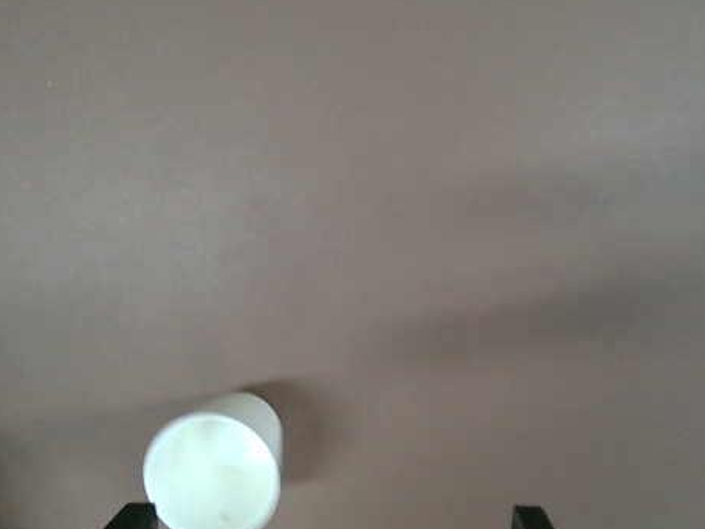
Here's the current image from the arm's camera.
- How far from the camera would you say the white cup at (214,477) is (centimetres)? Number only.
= 34.4
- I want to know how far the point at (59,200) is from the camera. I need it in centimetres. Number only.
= 40.9
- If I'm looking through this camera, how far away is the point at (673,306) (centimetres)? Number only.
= 40.4
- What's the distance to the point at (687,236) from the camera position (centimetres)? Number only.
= 40.1
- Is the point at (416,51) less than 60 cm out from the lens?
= yes
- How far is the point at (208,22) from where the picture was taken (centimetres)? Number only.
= 39.9
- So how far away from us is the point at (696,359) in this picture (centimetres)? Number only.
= 40.7
